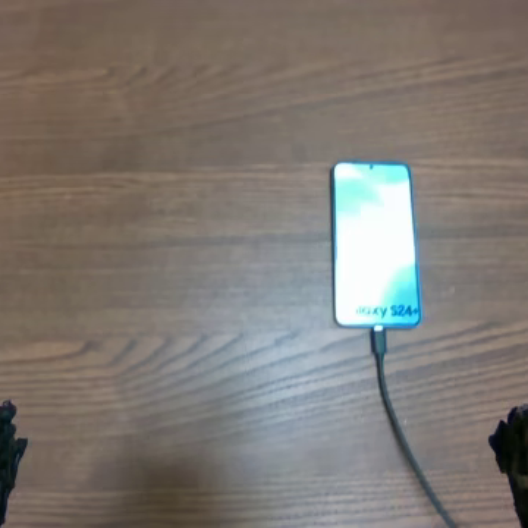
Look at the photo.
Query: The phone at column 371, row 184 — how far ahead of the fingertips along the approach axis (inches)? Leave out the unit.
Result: 14.6
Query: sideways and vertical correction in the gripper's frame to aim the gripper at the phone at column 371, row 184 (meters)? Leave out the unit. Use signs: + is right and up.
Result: [0.120, -0.058]
